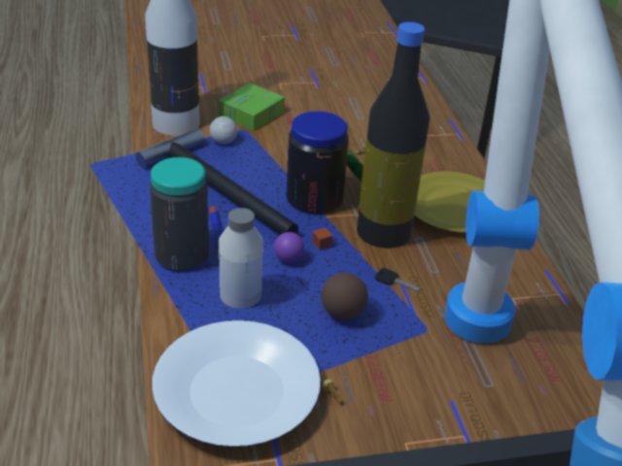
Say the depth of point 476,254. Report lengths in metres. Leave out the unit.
0.957

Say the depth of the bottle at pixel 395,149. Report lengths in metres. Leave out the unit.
1.043

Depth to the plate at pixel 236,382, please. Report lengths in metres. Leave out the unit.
0.927

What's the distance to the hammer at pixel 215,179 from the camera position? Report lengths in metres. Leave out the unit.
1.209

